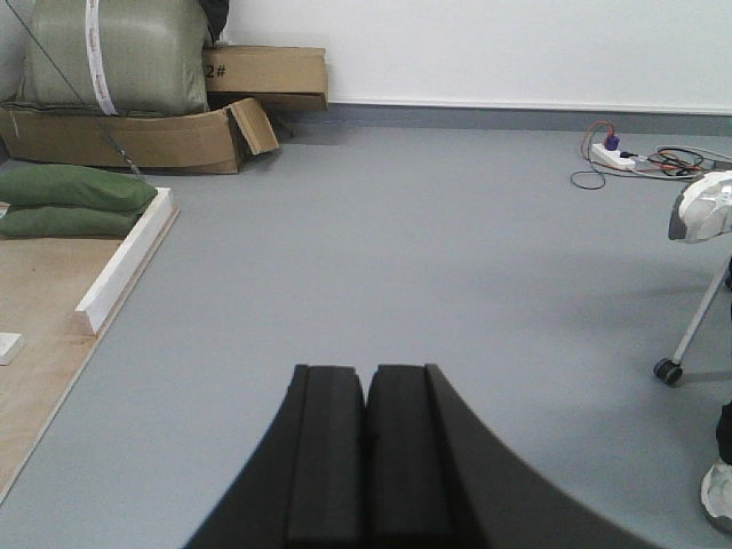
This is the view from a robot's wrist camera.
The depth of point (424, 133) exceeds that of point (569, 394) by 1.3 m.
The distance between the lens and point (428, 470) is 0.1 m.
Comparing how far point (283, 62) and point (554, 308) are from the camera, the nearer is point (554, 308).
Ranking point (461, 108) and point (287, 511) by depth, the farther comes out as point (461, 108).
